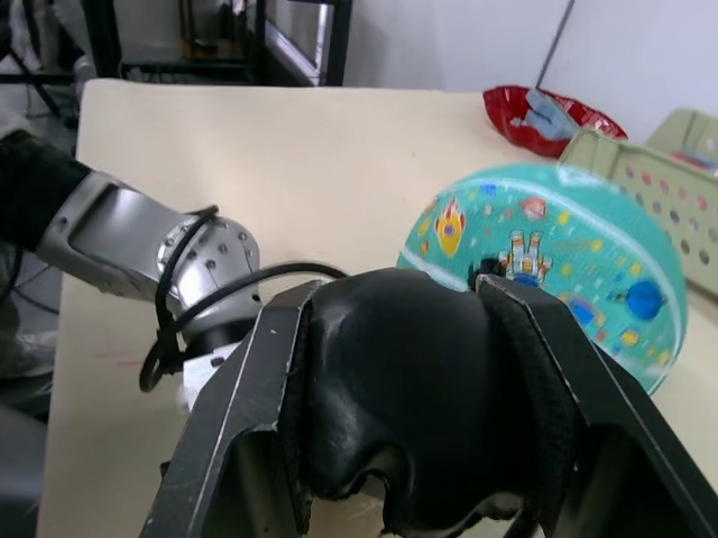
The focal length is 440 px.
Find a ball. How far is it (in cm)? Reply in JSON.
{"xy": [550, 276], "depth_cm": 21.7}
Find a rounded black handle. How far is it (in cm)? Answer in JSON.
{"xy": [393, 393], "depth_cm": 6.6}
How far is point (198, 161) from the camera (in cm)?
50.8
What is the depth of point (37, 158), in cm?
23.4
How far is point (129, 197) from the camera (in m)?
0.258
